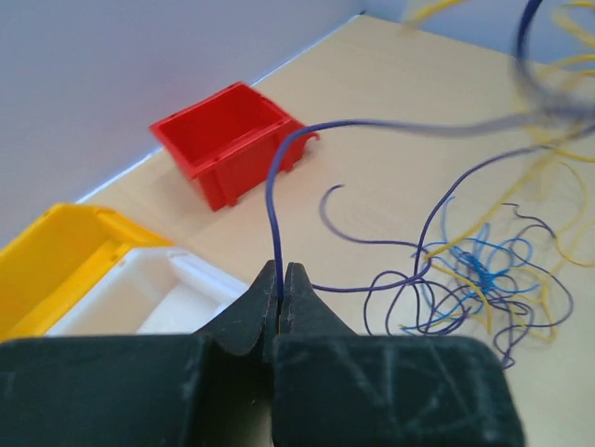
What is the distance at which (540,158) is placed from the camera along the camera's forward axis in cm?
46.7

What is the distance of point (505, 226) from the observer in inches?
16.10

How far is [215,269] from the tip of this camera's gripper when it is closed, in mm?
238

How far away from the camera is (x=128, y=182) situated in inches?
20.07

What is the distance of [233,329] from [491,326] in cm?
33.6

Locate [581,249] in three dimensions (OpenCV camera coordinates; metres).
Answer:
(0.300, 0.022, 0.384)

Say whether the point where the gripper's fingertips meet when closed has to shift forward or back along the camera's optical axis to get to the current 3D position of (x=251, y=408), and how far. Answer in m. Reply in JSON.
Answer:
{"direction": "back", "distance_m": 0.091}

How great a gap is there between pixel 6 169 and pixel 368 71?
54.2 centimetres

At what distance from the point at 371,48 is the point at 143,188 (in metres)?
0.475

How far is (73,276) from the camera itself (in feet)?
1.364

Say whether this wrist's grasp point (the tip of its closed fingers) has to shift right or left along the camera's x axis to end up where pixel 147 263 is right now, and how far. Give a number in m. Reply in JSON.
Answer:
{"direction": "left", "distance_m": 0.141}

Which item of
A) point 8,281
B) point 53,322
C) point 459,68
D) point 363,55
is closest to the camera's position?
point 53,322

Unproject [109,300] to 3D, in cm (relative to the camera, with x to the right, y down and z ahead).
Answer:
(-17.2, 6.4, 32.5)

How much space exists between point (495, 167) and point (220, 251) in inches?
14.28

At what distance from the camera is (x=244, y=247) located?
424 mm

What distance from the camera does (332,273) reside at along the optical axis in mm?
393

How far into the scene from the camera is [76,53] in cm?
41.3

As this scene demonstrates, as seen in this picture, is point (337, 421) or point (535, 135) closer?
point (337, 421)

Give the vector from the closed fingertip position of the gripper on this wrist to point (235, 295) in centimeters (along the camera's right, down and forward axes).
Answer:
(-5.4, 4.6, 19.0)

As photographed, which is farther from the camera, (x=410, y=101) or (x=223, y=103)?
(x=410, y=101)

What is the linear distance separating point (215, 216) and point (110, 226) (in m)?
0.120

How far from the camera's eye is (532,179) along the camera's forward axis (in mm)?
448

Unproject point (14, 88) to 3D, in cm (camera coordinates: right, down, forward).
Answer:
(-30.7, -15.0, 38.6)

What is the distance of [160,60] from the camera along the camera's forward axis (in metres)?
0.490

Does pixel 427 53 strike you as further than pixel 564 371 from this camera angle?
Yes

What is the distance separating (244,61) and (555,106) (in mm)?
480

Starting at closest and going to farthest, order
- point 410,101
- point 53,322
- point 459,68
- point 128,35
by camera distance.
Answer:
point 53,322, point 128,35, point 410,101, point 459,68
